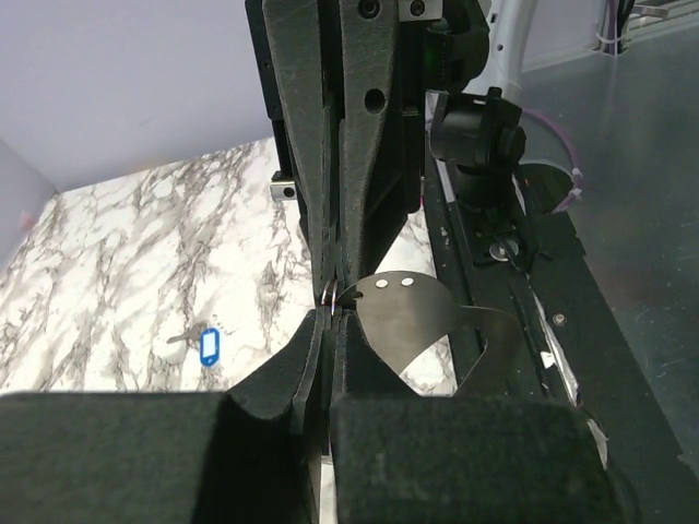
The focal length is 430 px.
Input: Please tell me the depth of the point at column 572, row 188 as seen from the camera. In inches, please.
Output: Depth: 19.7 inches.
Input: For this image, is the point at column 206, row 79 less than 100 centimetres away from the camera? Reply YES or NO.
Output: YES
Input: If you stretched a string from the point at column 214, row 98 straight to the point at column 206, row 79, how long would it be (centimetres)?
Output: approx 3.4 centimetres
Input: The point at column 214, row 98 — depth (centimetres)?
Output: 73.0 centimetres, roughly.
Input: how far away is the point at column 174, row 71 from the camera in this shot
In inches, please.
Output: Approximately 27.3 inches.
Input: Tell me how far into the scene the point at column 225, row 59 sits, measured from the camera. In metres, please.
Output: Estimated at 0.681 metres.
